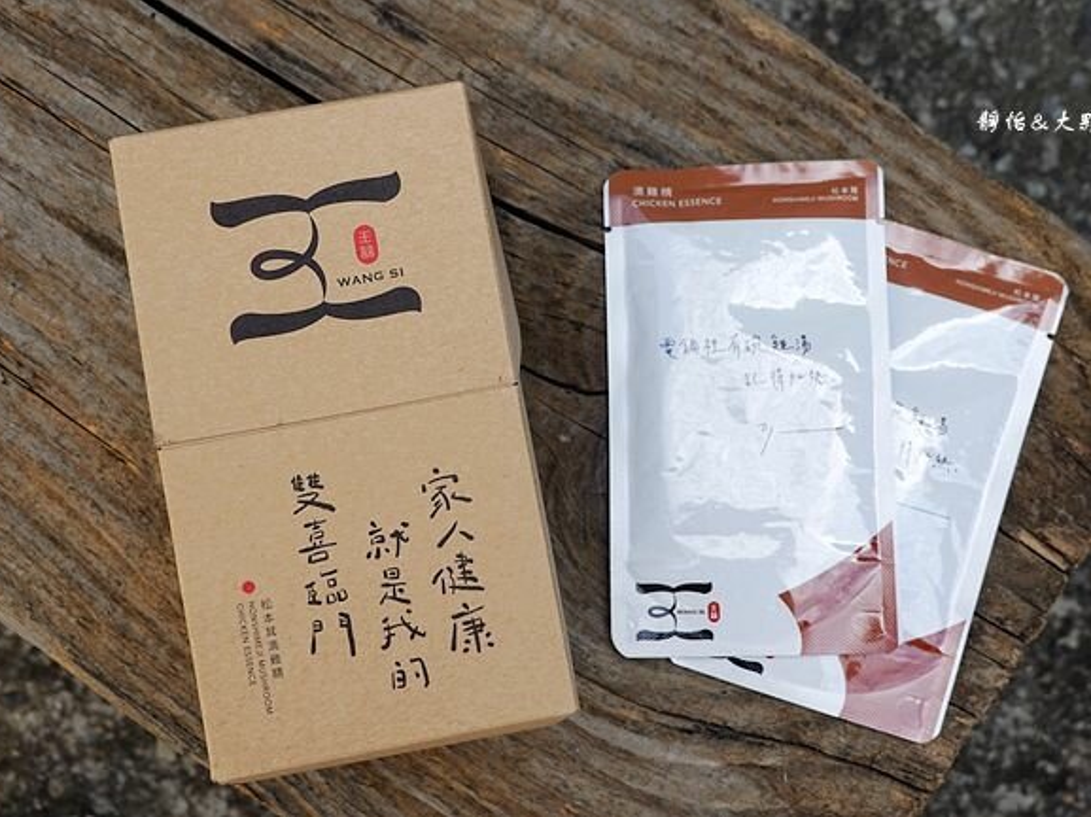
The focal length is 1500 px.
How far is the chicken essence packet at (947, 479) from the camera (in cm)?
52.5
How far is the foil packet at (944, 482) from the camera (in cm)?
52.5
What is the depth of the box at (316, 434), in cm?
49.5
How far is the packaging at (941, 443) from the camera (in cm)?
52.5
